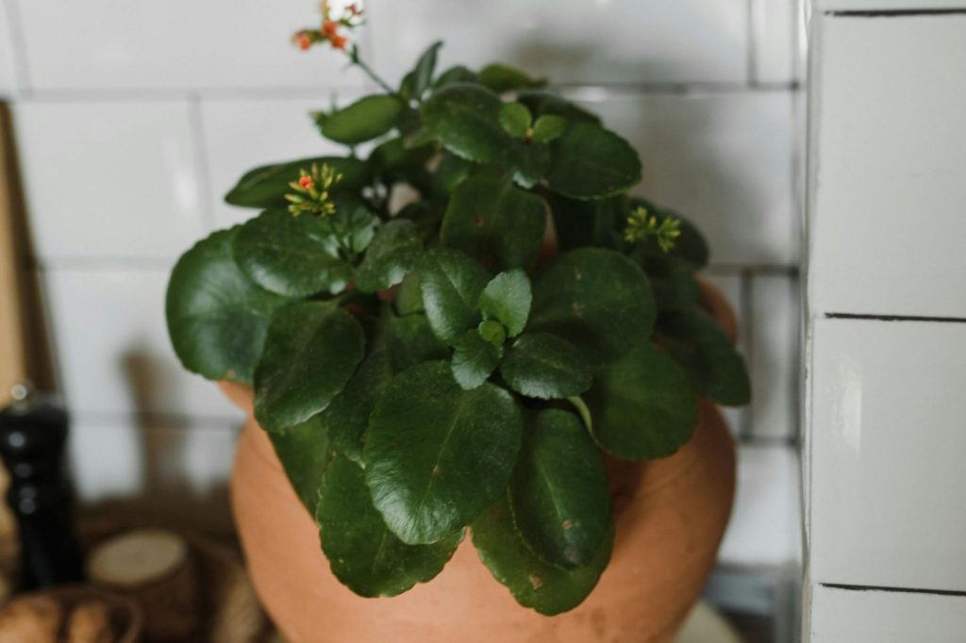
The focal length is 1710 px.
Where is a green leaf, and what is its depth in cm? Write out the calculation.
Position in the image: (438, 451)
Opposite edges: (405, 541), (463, 391)
Apparent size = √((463 - 405)² + (541 - 391)²) = 161 px
Actual size ≈ 6.8 cm
Distance from the camera = focal length × actual size / apparent size = 1710 × 6.8 / 161 = 72.2 cm
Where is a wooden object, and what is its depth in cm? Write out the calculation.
Position in the image: (152, 579)
Opposite edges: (112, 537), (196, 628)
Apparent size = √((196 - 112)² + (628 - 537)²) = 124 px
Actual size ≈ 7.3 cm
Distance from the camera = focal length × actual size / apparent size = 1710 × 7.3 / 124 = 100.7 cm
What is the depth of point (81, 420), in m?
1.13
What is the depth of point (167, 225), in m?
1.06
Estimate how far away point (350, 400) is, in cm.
75.5
